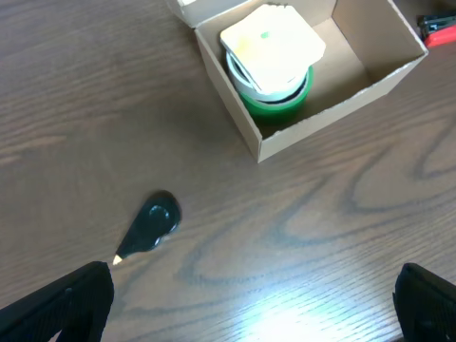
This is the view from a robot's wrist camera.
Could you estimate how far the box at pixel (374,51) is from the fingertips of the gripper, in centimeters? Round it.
36
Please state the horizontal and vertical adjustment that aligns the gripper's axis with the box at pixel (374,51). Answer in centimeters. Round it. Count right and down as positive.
(15, -4)
